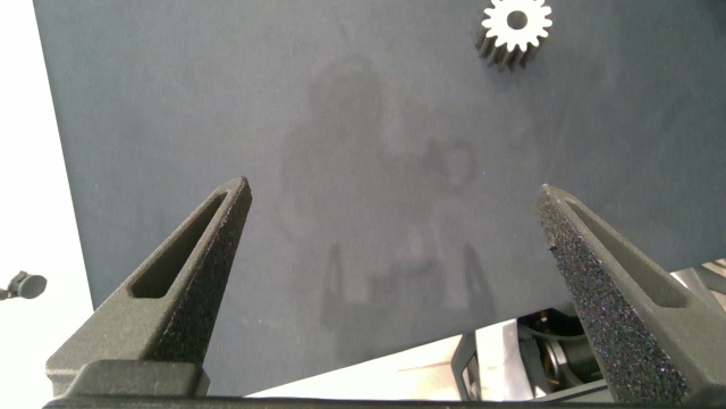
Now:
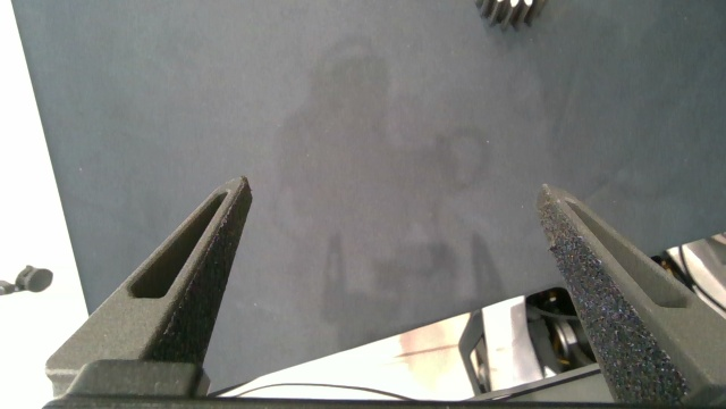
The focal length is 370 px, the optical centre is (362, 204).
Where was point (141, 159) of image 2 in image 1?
[155, 178]
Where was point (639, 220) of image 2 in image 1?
hidden
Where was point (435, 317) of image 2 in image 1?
[431, 337]
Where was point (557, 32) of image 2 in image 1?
[549, 74]
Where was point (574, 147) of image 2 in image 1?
[564, 181]
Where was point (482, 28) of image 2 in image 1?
[481, 68]
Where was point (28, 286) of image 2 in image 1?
[21, 293]
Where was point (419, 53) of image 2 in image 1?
[421, 89]
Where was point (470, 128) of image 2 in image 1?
[467, 160]
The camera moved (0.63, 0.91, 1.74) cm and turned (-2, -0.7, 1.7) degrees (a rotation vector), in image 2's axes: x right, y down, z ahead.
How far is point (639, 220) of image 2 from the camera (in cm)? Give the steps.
Match in image 1: hidden, so can't triangulate
Depth by eye: about 26.3 cm
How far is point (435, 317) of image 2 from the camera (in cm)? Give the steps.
Match in image 1: (431, 337)
Lens distortion: small
With the camera's turn undone = (431, 337) rotated by (2, 0.7, -1.7) degrees = (439, 321)
Disparity in x = 439 - 435 = 4 px, too small to triangulate
Depth by eye: about 27.4 cm
